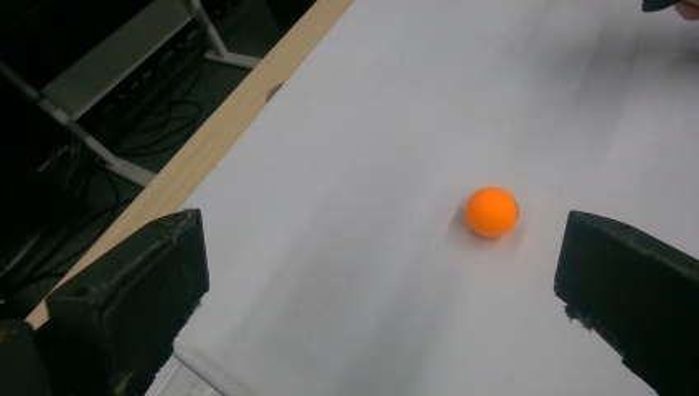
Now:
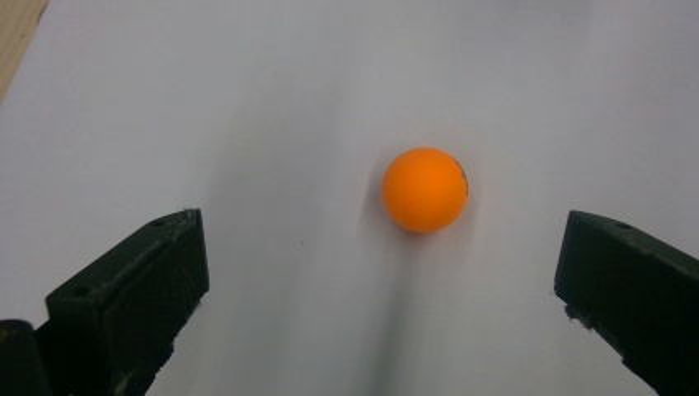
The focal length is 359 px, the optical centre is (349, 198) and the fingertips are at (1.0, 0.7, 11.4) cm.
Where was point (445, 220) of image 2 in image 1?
[501, 230]
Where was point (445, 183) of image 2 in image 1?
[502, 207]
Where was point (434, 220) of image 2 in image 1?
[493, 229]
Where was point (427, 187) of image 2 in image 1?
[491, 207]
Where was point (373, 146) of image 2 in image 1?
[459, 191]
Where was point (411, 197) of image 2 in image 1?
[481, 211]
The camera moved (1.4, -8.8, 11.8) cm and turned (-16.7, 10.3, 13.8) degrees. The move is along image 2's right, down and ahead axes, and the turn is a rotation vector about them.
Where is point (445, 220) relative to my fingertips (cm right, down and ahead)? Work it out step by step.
Same point in image 1: (501, 230)
Lens distortion: small
Corrected for the turn = (501, 230) rotated by (16.7, -10.3, -13.8) degrees = (424, 97)
Disparity in y = 97 - 220 = -123 px
Pixels from centre = 97 - 198 = -101 px
Depth = (focal length * move down - pixels from centre * move ahead) / disparity = (359 * (-8.8) - (-101) * 11.8) / (-123) = (-3159.2 - (-1191.8)) / (-123) = -1967.4 / (-123) = 16.0 cm
Right of the camera = (x - centre x) * depth / focal length = (445 - 349) * 16.0 / 359 = 4.3 cm
Down from the camera = (y - centre y) * depth / focal length = (220 - 198) * 16.0 / 359 = 1.0 cm
Offset = (right, down, depth) - fingertips = (4.3, 1.0, 16.0) - (1.0, 0.7, 11.4) = (3.3, 0.3, 4.6) cm
If I closed now, would that point be between the fingertips? no
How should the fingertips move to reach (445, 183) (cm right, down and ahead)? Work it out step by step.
Same point in image 1: (502, 207)
Lens distortion: small
Corrected for the turn = (502, 207) rotated by (16.7, -10.3, -13.8) degrees = (421, 74)
Disparity in y = 74 - 183 = -109 px
Pixels from centre = 74 - 198 = -124 px
Depth = (focal length * move down - pixels from centre * move ahead) / disparity = (359 * (-8.8) - (-124) * 11.8) / (-109) = (-3159.2 - (-1463.2)) / (-109) = -1696 / (-109) = 15.6 cm
Right of the camera = (x - centre x) * depth / focal length = (445 - 349) * 15.6 / 359 = 4.2 cm
Down from the camera = (y - centre y) * depth / focal length = (183 - 198) * 15.6 / 359 = -0.7 cm
Offset = (right, down, depth) - fingertips = (4.2, -0.7, 15.6) - (1.0, 0.7, 11.4) = (3.2, -1.4, 4.2) cm
If I closed now, would that point be between the fingertips? no
